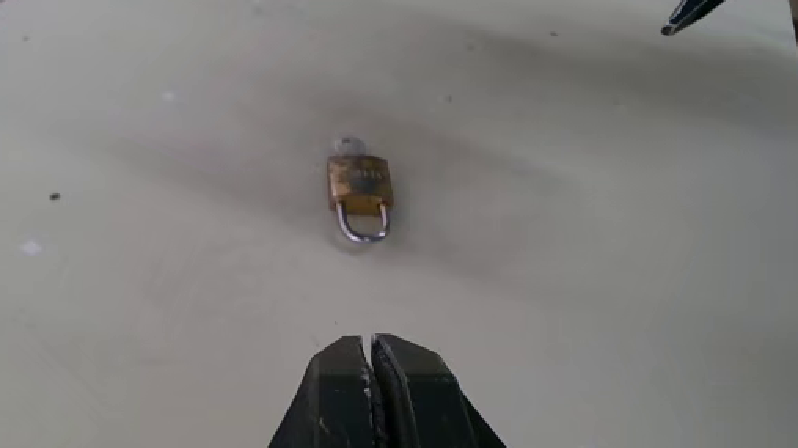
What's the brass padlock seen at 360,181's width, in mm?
Close to 23 mm.
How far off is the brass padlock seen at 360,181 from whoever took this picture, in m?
Estimated at 0.229 m.
